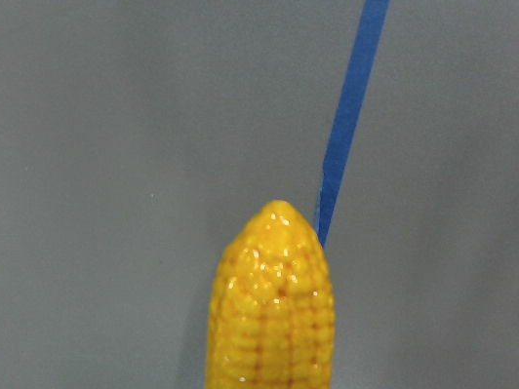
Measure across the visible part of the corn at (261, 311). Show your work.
Real span ≈ 3.9 cm
Edges: (210, 309), (333, 314)
Span in pixels = √((333 − 210)² + (314 − 309)²) = 123 px
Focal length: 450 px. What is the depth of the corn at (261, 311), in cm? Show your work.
Distance = focal length × real span / span in pixels = 450 × 3.9 / 123 = 14.3 cm
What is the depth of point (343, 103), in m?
0.20
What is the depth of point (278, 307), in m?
0.13
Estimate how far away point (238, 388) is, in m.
0.14
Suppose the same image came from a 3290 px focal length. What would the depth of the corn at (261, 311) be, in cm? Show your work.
Distance = focal length × real span / span in pixels = 3290 × 3.9 / 123 = 104.3 cm
